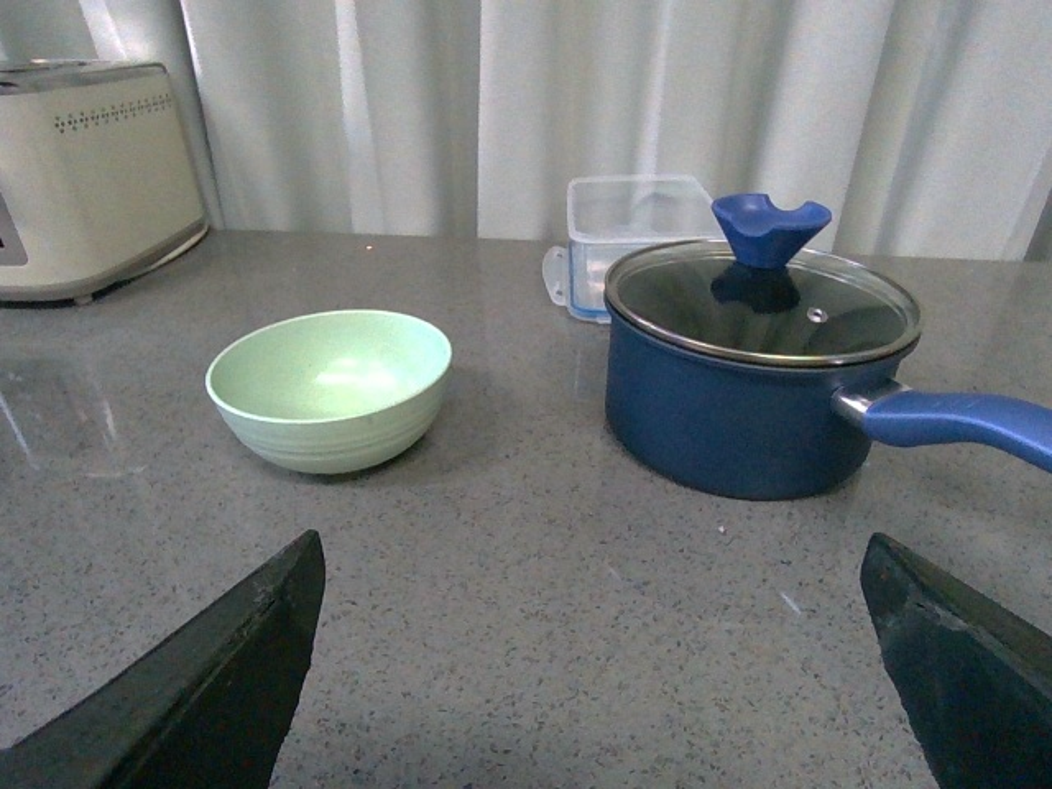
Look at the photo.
If a hook dragged the handle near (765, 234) horizontally until it lined up with the picture's centre, would it move right or left? left
Is the arm more likely to bump nearby things while moving the green bowl near (326, 393) than while moving the handle? yes
On which side should I place a label so it stays clear of the handle, right or left? left
